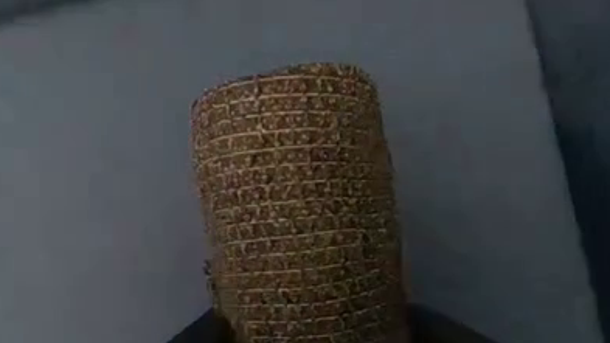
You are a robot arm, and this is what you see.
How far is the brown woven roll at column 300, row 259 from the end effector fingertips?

I'd put it at 27 mm.

